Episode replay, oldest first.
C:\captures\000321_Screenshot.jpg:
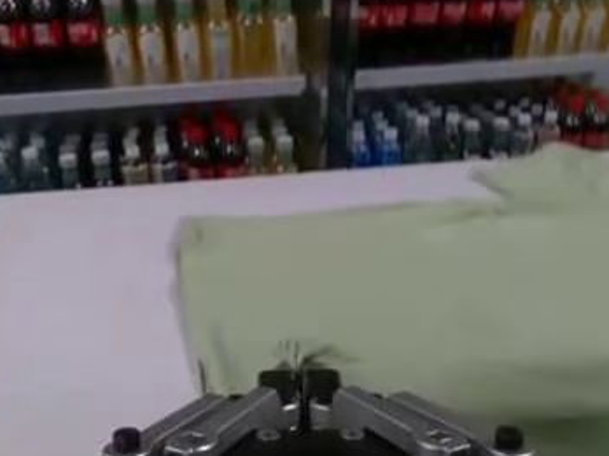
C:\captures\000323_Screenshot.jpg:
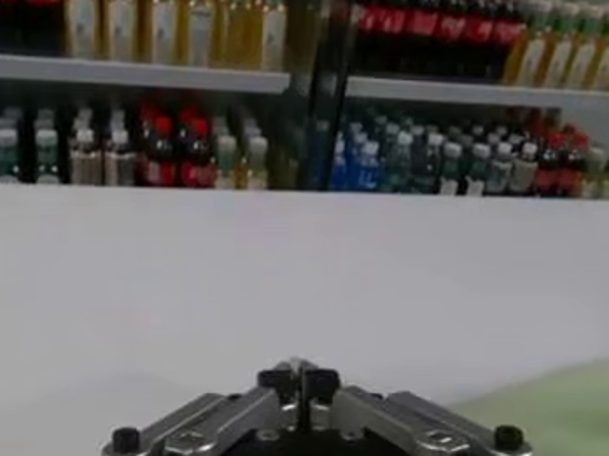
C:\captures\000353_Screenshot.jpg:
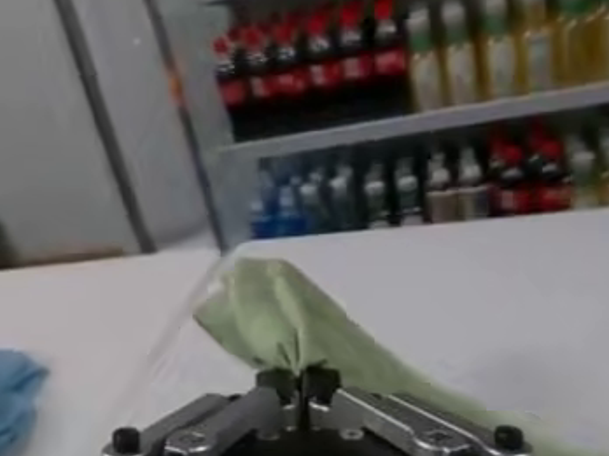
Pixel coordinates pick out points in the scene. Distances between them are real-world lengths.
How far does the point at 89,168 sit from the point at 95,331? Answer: ~1.745 m.
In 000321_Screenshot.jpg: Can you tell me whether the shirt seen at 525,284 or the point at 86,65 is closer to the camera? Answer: The shirt seen at 525,284.
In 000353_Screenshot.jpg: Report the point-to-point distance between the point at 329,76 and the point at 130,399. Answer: ~0.954 m.
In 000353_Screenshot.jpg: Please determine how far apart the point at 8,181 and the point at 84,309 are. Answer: ~1.916 m.
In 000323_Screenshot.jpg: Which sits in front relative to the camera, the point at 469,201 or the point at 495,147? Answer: The point at 469,201.
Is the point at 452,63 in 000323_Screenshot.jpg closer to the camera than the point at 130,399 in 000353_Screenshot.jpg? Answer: Nope.
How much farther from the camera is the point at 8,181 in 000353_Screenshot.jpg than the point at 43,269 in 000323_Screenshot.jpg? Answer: 1.890 m.
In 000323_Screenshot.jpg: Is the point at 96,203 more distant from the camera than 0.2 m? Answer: Yep.
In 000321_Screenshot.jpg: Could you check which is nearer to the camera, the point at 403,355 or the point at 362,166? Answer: The point at 403,355.
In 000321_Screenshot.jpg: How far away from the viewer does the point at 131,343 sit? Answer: ~0.393 m.
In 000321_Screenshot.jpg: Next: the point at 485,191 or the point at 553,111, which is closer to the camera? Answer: The point at 485,191.
